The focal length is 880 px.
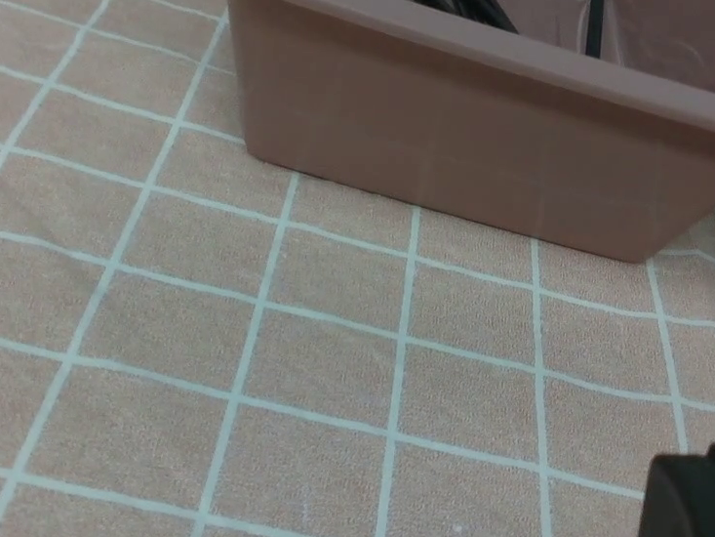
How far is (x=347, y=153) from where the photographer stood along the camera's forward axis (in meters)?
0.31

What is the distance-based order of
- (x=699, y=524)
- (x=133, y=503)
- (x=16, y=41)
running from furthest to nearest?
(x=16, y=41)
(x=133, y=503)
(x=699, y=524)

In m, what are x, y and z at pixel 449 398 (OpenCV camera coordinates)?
(0.028, 0.040, 0.270)

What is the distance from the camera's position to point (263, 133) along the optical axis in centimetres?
31.2

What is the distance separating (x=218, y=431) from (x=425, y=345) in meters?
0.08

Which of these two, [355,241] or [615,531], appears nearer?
[615,531]

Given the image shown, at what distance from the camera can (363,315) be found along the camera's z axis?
0.29m

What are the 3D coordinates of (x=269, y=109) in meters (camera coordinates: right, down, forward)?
(-0.030, -0.054, 0.300)

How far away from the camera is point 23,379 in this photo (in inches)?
9.41

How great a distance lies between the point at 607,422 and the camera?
0.28 meters

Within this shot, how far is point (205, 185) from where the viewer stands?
311 mm

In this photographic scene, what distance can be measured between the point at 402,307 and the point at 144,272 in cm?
8.4

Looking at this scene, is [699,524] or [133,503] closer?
[699,524]

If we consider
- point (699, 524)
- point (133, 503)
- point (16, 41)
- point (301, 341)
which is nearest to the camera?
point (699, 524)

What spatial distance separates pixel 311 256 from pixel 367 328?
0.03m

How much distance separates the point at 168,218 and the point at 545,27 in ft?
0.83

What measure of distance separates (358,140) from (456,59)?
0.05 meters

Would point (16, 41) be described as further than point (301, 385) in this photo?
Yes

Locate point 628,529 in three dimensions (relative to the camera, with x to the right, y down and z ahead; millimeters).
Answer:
(79, 76, 253)

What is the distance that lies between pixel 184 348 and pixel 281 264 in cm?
4.9

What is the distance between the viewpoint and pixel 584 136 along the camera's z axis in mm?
283

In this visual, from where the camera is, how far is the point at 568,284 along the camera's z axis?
32.2 centimetres

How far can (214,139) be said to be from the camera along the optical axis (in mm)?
329
